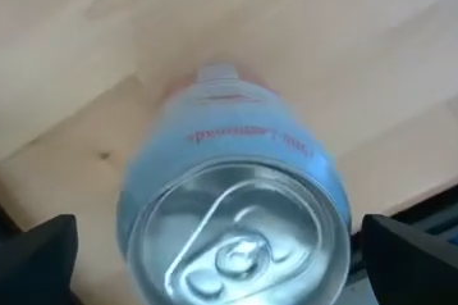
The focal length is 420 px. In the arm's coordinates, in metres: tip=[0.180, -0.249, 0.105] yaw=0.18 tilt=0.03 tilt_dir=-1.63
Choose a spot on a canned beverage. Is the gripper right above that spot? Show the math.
Canned beverage: at (233, 214)
Where the gripper would land: (214, 231)
Offset right in the picture ≈ 0.004 m
Offset up in the picture ≈ 0.006 m
Picture right, in the arm's axes = (cos(yaw), sin(yaw)) = (cos(0.18), sin(0.18)) = (0.984, 0.179)
Picture up, in the arm's axes = (-sin(yaw), cos(yaw)) = (-0.179, 0.984)
Move = offset right × picture right + offset up × picture up = 0.004 × (0.984, 0.179) + 0.006 × (-0.179, 0.984) = (0.003, 0.007) m
Goal = tip + move = (0.180, -0.249) + (0.003, 0.007) = (0.183, -0.242) m
Distance to move = √(0.003² + 0.007²) = 0.008 m
Lined up (within 0.02 m)? 0.008 < 0.02, so yes
